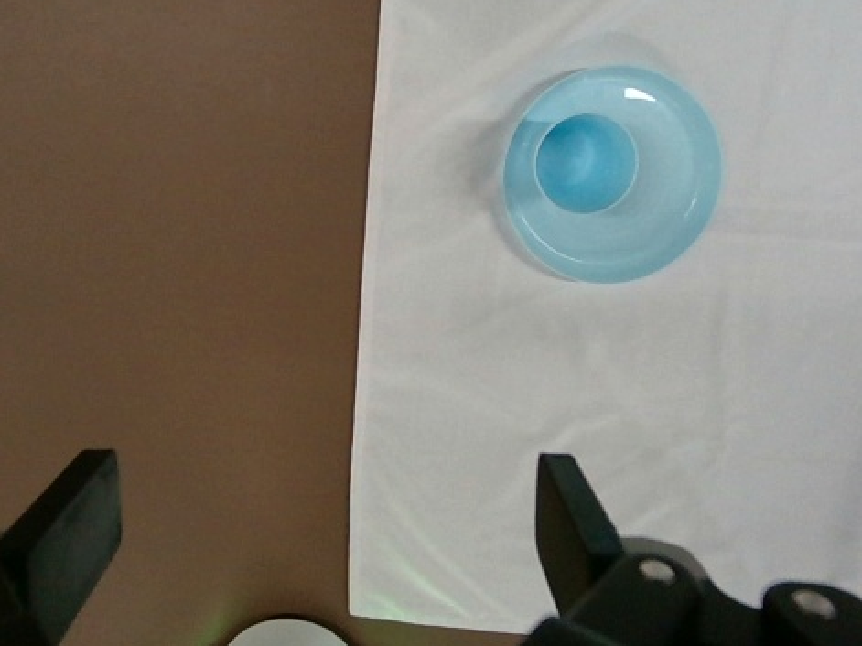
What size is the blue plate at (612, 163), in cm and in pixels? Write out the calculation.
Physical size ≈ 18.1 cm
Opposite edges: (504, 174), (720, 174)
Size in pixels = 720 − 504 = 216 px
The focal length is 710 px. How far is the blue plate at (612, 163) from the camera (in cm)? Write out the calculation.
Depth = focal length × physical size / size in pixels = 710 × 18.1 / 216 = 59.5 cm
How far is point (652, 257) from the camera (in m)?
0.611
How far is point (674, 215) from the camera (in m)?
0.605
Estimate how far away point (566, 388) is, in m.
0.645
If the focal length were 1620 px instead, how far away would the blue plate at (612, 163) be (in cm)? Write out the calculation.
Depth = focal length × physical size / size in pixels = 1620 × 18.1 / 216 = 135.8 cm
